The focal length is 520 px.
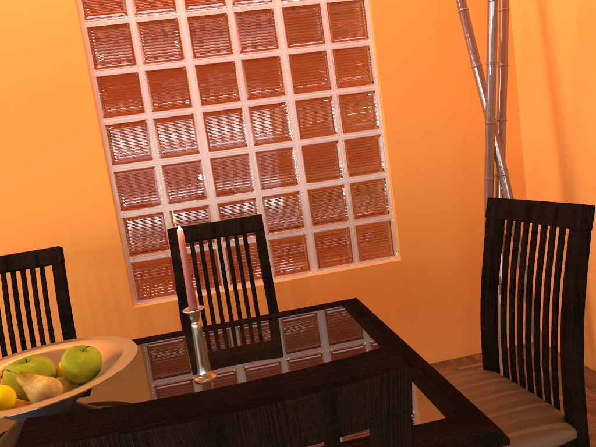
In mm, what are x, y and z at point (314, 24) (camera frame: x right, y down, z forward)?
(64, -770, 1999)

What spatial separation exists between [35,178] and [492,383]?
166 cm

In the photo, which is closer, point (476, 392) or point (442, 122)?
point (476, 392)

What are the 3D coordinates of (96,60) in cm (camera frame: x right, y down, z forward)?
(-74, -59, 189)

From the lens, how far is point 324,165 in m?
2.06

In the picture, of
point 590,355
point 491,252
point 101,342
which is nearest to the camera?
point 101,342

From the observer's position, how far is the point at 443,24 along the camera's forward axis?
206 centimetres

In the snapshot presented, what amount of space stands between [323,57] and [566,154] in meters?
0.98

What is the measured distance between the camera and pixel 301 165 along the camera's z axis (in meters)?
2.06

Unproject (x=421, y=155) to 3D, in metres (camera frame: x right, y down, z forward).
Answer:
(0.50, -0.28, 2.11)

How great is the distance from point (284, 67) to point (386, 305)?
1.05 m

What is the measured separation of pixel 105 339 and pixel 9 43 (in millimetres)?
1328

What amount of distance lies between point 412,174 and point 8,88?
5.08 feet

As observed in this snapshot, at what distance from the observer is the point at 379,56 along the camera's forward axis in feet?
6.68

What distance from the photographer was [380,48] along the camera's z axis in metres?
2.03

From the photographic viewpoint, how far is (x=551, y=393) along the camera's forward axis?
6.02 feet

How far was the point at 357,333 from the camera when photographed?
1.08m

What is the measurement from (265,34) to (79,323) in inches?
51.5

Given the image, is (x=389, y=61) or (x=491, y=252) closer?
(x=491, y=252)

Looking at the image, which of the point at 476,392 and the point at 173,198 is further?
the point at 173,198

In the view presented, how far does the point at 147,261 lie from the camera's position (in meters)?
1.99

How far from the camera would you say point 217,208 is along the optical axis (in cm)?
201

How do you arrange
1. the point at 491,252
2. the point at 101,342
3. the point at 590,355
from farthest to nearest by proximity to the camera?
the point at 590,355 → the point at 491,252 → the point at 101,342
